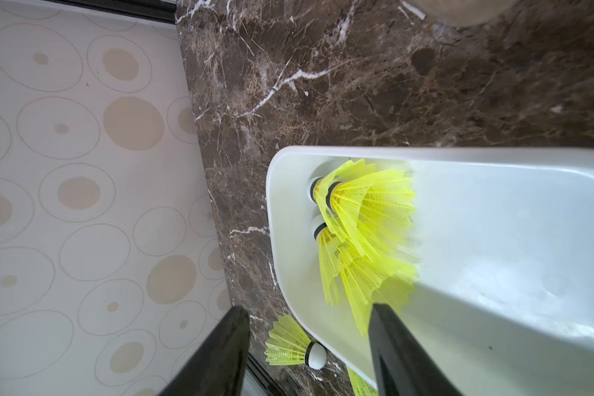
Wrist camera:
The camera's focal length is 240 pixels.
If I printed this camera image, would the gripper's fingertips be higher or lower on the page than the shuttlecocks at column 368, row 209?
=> lower
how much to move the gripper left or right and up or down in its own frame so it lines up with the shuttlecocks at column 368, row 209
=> 48 mm right; 22 mm down
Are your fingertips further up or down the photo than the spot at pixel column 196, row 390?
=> up
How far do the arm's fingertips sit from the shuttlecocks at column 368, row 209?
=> about 120 mm
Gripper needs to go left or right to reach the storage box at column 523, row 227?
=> right
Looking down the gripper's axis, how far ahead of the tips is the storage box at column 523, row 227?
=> about 56 mm
